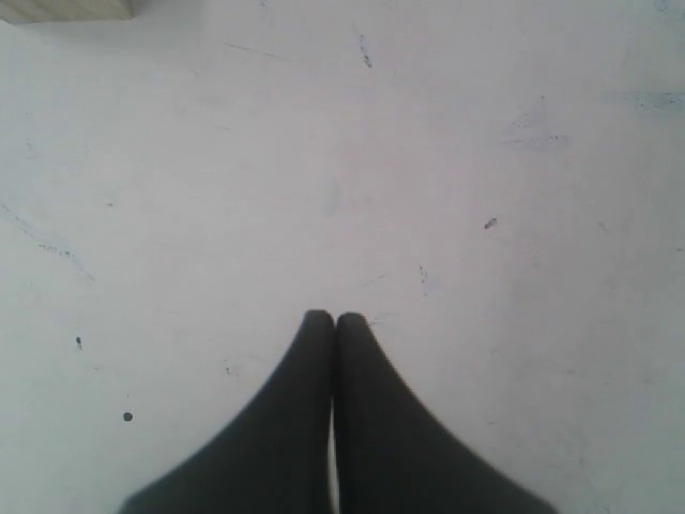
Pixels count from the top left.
Can you tell how far pixel (x=584, y=397) is from the camera? That's 26.2 cm.
Pixel (x=215, y=117) is how far from pixel (x=578, y=305)? My estimate is 20.7 cm.
Say how far pixel (x=584, y=397) is from pixel (x=90, y=25). Estimated: 31.4 cm.
how far away is pixel (x=90, y=25) from the camera in this shot Estimated at 27.6 cm.
Tell me the distance between the camera and pixel (x=578, y=305). Maybe 26.5 cm.
For this image, determine the depth of pixel (x=275, y=315). 26.5 cm, roughly.
How far is pixel (x=19, y=108) from me, looking through this camera? That's 27.3 cm.
